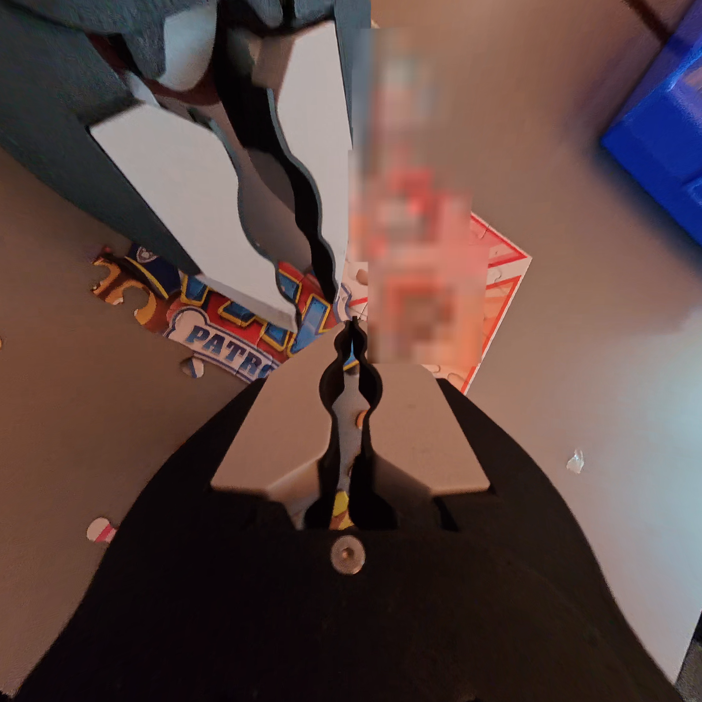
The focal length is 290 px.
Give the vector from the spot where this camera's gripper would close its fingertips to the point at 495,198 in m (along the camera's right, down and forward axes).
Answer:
(0.096, -0.087, 0.045)

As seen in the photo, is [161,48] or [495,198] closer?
[161,48]

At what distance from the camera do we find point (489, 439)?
75 millimetres

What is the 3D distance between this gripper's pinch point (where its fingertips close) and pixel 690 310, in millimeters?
265

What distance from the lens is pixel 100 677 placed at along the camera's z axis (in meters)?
0.04

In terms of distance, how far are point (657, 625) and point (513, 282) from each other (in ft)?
0.77

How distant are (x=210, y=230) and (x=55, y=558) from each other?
0.509ft

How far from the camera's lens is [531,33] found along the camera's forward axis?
220mm

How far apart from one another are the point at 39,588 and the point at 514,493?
189mm

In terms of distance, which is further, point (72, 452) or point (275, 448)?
point (72, 452)

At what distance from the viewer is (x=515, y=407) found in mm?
182

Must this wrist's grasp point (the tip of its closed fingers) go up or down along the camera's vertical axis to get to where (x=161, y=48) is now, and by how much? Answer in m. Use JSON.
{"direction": "up", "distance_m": 0.048}

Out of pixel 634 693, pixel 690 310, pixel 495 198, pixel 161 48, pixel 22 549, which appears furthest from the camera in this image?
pixel 690 310

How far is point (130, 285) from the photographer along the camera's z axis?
14.4 centimetres

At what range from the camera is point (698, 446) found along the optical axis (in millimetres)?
209

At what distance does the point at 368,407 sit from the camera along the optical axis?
0.534 feet

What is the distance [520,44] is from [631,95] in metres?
0.10

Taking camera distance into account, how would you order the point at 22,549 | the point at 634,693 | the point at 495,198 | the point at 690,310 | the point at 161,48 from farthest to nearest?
the point at 690,310, the point at 495,198, the point at 22,549, the point at 161,48, the point at 634,693

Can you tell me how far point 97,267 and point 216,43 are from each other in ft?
0.37

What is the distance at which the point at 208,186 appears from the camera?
80 millimetres

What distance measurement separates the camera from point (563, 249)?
20.4 centimetres

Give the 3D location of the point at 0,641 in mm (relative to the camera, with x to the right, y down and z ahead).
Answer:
(-141, 117, 119)

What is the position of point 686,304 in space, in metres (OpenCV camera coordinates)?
(0.253, -0.035, 0.222)

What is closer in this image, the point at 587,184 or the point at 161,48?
the point at 161,48

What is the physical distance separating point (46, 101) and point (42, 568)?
17.1cm

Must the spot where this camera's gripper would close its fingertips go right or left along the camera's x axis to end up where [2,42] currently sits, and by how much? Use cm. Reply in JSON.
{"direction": "left", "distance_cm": 5.8}

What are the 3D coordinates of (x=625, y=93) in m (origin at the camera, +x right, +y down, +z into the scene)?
(0.219, -0.205, 0.235)
